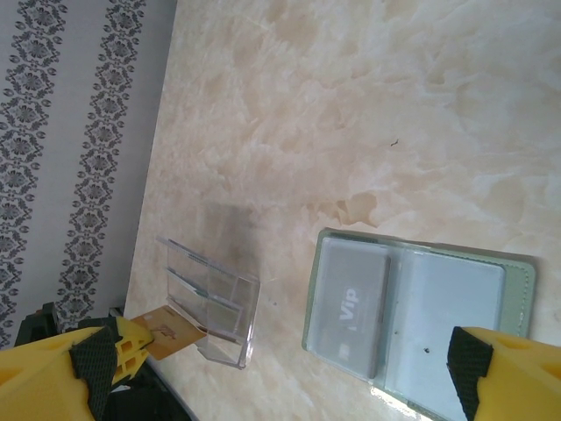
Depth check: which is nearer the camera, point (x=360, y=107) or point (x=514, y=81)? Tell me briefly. Between point (x=360, y=107) and point (x=514, y=81), the one closer to the camera is point (x=514, y=81).
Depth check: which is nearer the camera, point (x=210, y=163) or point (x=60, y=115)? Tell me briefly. Between point (x=210, y=163) and point (x=60, y=115), the one closer to the camera is point (x=210, y=163).
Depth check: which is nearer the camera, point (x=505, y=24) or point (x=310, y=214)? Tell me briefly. Between point (x=505, y=24) and point (x=310, y=214), the one closer to the camera is point (x=505, y=24).
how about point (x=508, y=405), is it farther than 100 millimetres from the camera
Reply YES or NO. NO
